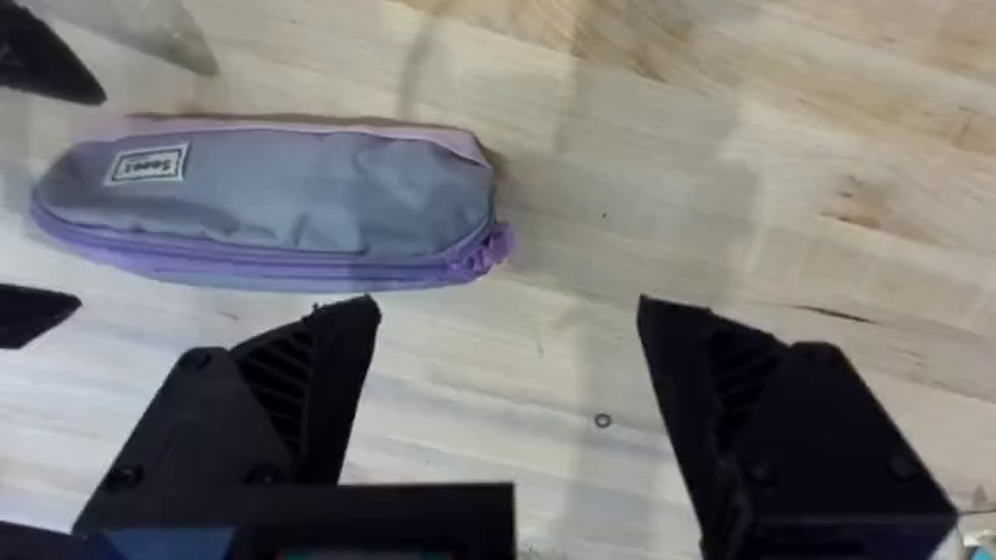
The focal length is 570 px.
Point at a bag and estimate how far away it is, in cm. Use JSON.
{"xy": [265, 203], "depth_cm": 27.0}
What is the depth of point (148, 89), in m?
0.315
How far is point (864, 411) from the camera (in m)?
0.121
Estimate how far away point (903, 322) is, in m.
0.364
